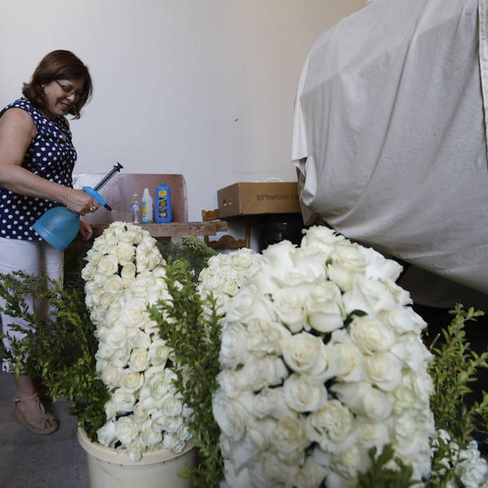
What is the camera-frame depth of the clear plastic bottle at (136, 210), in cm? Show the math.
Edges: (135, 193), (137, 224)
True size parallel to the image plane ~ 18.1 cm
Apparent size = sqrt((137 - 135)**2 + (224 - 193)**2) = 31 px
Focal length ~ 380 px
Distance = focal length * true size / apparent size = 380 * 18.1 / 31 = 221.9 cm
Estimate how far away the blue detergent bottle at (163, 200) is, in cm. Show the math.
Edges: (163, 182), (163, 223)
True size parallel to the image plane ~ 24.3 cm
Apparent size = 223 - 182 = 41 px
Distance = focal length * true size / apparent size = 380 * 24.3 / 41 = 225.2 cm
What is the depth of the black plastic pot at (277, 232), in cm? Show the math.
Edges: (256, 228), (304, 227)
True size parallel to the image plane ~ 31.4 cm
Apparent size = sqrt((304 - 256)**2 + (228 - 227)**2) = 48 px
Distance = focal length * true size / apparent size = 380 * 31.4 / 48 = 248.6 cm
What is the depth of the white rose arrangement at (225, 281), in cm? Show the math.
Edges: (260, 254), (217, 314)
True size parallel to the image plane ~ 12.7 cm
Apparent size = sqrt((260 - 217)**2 + (314 - 254)**2) = 74 px
Distance = focal length * true size / apparent size = 380 * 12.7 / 74 = 65.2 cm
